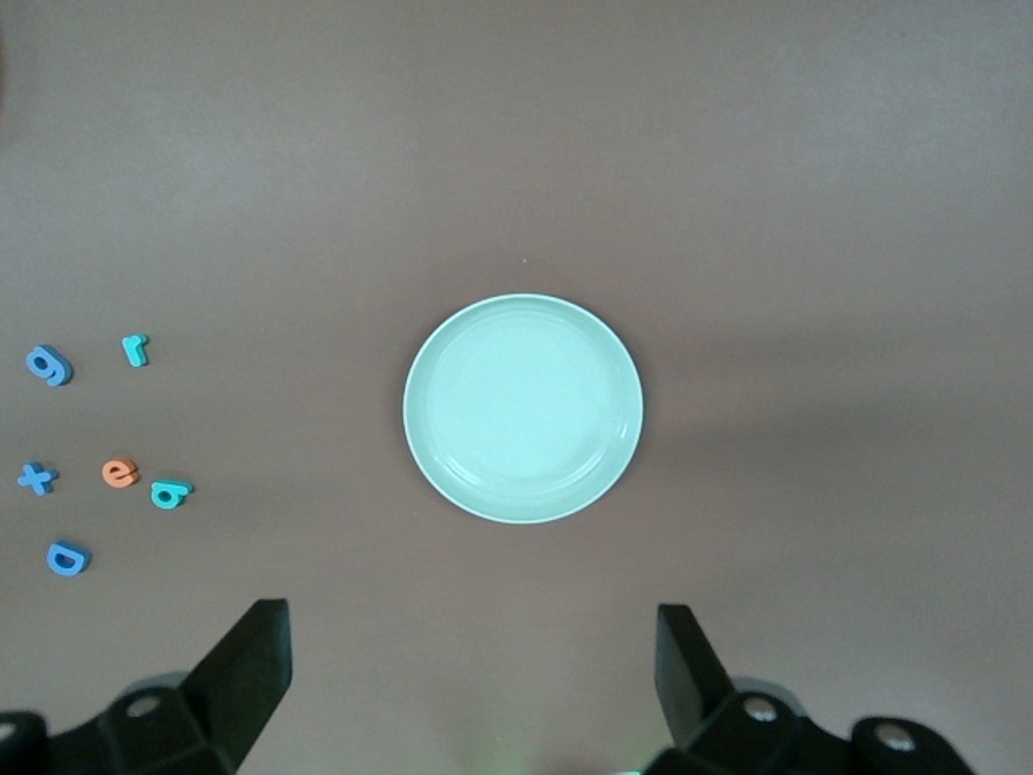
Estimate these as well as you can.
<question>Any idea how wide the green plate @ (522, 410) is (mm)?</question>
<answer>I'd estimate 201 mm.</answer>
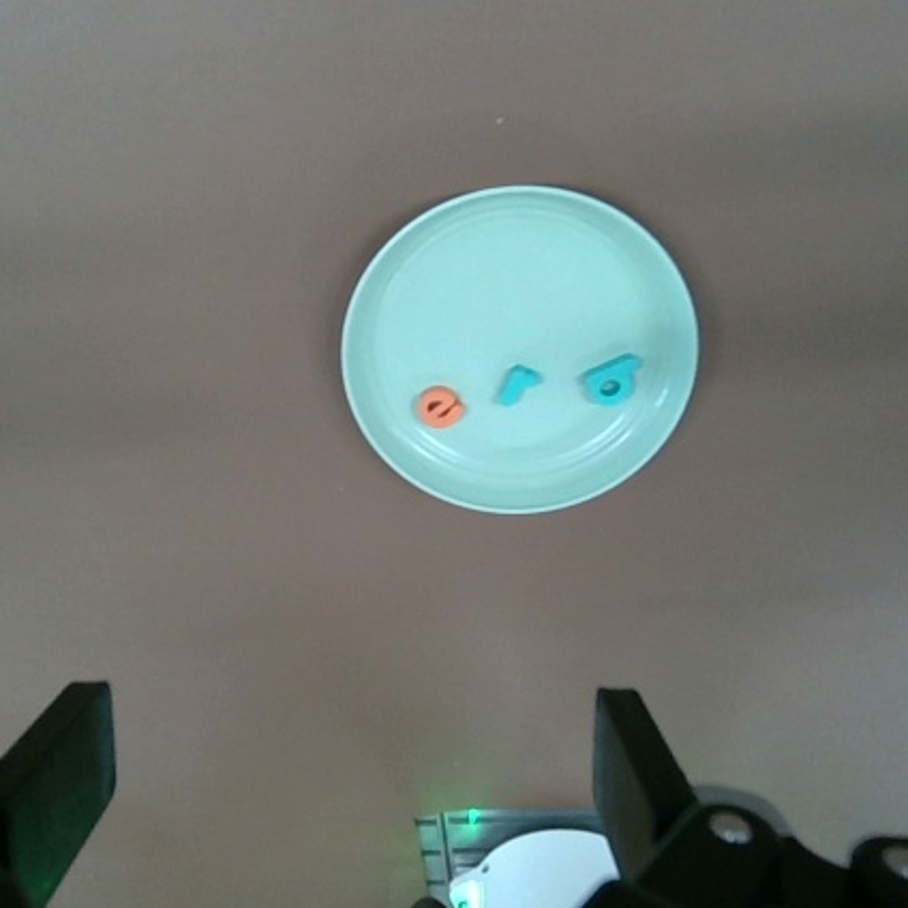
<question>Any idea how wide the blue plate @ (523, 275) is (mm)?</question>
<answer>I'd estimate 200 mm.</answer>
